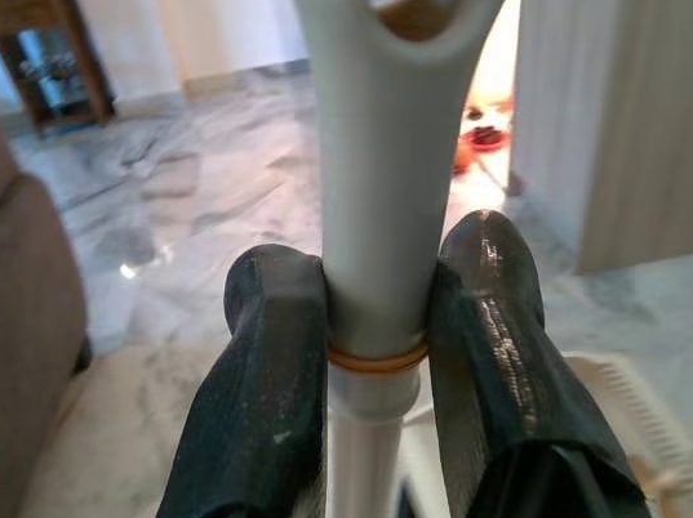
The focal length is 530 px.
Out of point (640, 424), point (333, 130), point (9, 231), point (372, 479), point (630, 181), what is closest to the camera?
point (333, 130)

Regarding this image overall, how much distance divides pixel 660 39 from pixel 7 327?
1190mm

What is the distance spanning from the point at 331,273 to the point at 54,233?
1.056 m

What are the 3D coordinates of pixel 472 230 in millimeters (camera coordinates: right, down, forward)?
(23, -5, 98)

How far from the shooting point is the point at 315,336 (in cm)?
7.5

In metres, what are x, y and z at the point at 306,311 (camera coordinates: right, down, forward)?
(-0.006, 0.008, 0.078)

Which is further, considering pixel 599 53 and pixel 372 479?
pixel 599 53

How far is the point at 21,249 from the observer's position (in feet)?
2.929

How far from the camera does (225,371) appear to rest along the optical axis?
6.9 cm

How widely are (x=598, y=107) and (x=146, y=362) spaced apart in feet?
3.492

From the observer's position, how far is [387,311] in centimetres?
9.1

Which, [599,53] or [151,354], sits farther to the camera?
[151,354]

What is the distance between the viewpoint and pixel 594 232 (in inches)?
45.01

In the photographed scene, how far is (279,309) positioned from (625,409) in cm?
48.7

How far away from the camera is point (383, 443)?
122 mm

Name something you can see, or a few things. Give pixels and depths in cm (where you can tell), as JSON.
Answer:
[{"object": "dark wooden side table", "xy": [39, 40]}, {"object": "broom handle", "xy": [374, 219], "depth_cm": 7.9}]

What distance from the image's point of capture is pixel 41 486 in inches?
37.18

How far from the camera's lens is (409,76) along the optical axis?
6.4cm
